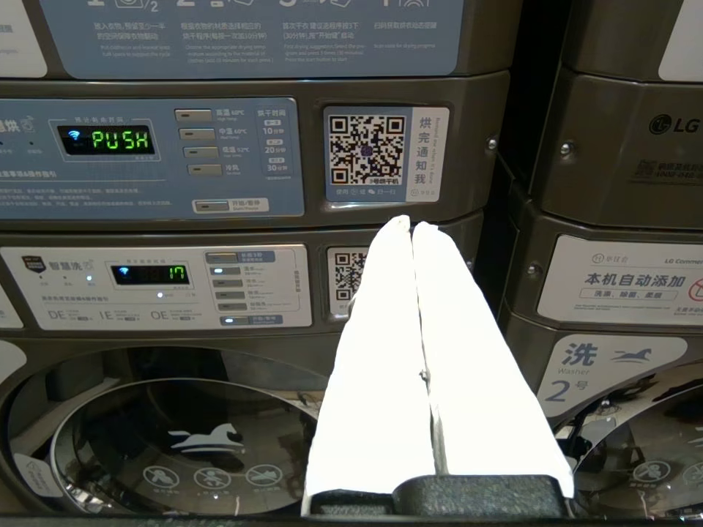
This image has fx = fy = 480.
<question>The point at (292, 486) is how far from the camera? I need it in inches. Number only.</question>
<answer>29.1</answer>
<question>Depth comparison between the point at (63, 255) and the point at (80, 419): which is farther?</question>
<answer>point at (80, 419)</answer>
<question>Quick check: how far is the point at (292, 486) from the point at (63, 255)? I need it in inches. Number only.</question>
<answer>19.2</answer>
<question>how far away is the point at (114, 91) from the camera in this shot
I need it in inches. Number only.</question>
<answer>14.1</answer>
<question>How far does the camera sit from the point at (603, 165)? I need it in inches. Number only.</question>
<answer>15.9</answer>
